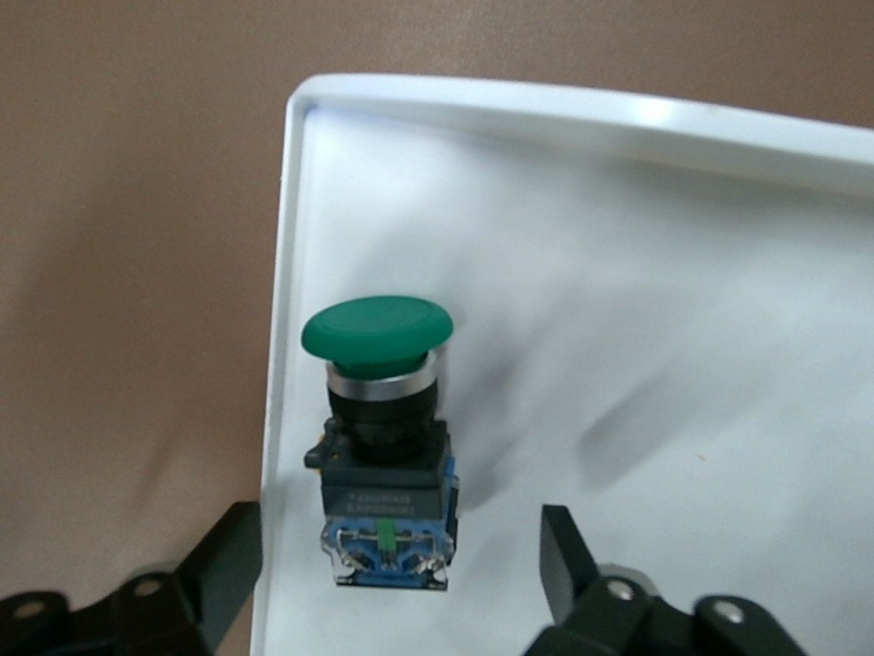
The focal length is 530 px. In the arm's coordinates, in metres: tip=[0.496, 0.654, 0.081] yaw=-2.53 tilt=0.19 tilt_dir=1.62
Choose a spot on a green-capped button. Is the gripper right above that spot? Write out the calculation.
Green-capped button: pixel (376, 335)
Going straight down, the gripper lands at: (409, 508)
Offset right in the picture ≈ -0.009 m
Offset up in the picture ≈ 0.057 m
Picture right, in the arm's axes = (cos(yaw), sin(yaw)) = (cos(-2.53), sin(-2.53)) = (-0.819, -0.574)
Picture up, in the arm's axes = (-sin(yaw), cos(yaw)) = (0.574, -0.819)
Move = offset right × picture right + offset up × picture up = -0.009 × (-0.819, -0.574) + 0.057 × (0.574, -0.819) = (0.040, -0.042) m
Goal = tip + move = (0.496, 0.654) + (0.040, -0.042) = (0.536, 0.612) m
Length of the move = √(0.040² + (-0.042)²) = 0.058 m
Lined up (within 0.02 m)? 0.058 ≥ 0.02, so no
